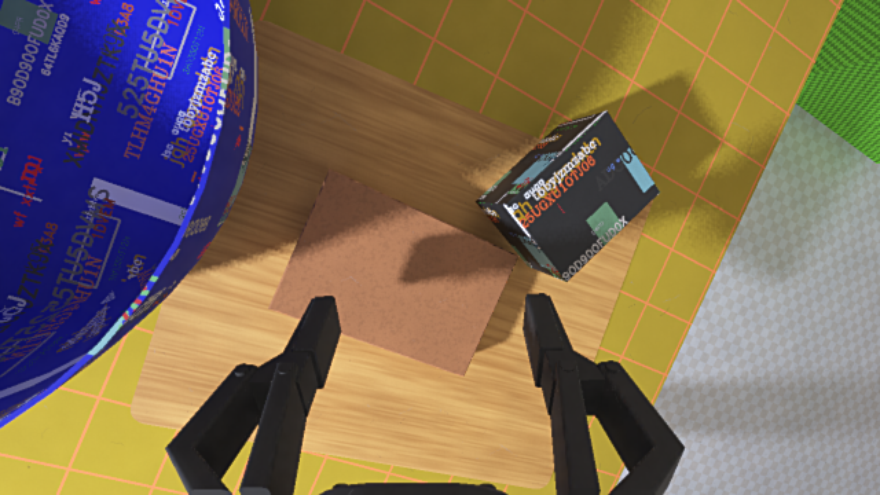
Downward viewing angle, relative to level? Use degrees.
74°

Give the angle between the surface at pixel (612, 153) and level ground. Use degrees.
0°

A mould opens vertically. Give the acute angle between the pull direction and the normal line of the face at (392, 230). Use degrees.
0°

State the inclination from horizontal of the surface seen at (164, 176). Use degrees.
0°

